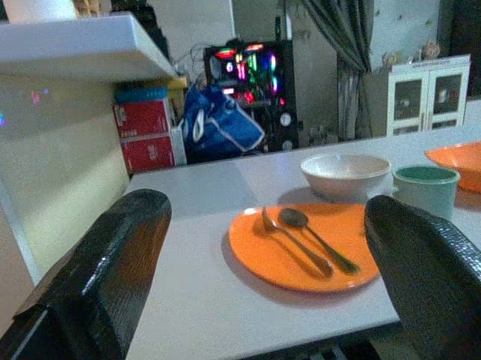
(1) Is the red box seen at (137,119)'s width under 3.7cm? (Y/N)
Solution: N
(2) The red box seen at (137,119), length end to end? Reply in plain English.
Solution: My estimate is 15cm.
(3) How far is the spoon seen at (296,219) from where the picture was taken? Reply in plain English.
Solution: Approximately 48cm.
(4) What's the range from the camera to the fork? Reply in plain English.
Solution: Depth: 46cm.
